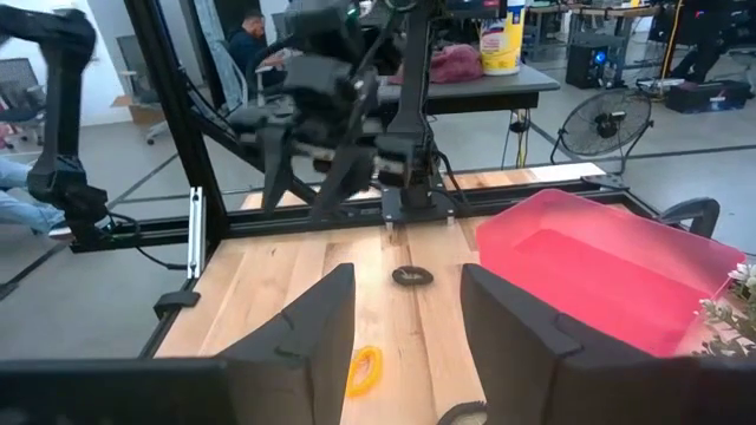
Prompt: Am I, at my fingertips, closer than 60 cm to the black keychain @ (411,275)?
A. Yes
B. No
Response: A.

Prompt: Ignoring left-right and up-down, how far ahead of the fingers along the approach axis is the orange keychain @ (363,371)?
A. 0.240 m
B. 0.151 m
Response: A.

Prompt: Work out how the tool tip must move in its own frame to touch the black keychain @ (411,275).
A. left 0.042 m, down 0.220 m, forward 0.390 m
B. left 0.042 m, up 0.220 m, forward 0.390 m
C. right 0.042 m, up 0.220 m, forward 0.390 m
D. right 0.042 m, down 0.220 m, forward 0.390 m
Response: D.

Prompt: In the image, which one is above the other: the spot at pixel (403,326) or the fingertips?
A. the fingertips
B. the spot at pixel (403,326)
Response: A.

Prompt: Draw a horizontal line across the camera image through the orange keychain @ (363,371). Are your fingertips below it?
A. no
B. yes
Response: A.

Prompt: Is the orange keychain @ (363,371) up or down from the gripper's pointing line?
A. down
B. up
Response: A.

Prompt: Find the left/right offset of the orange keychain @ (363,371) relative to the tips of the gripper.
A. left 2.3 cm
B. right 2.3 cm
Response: A.

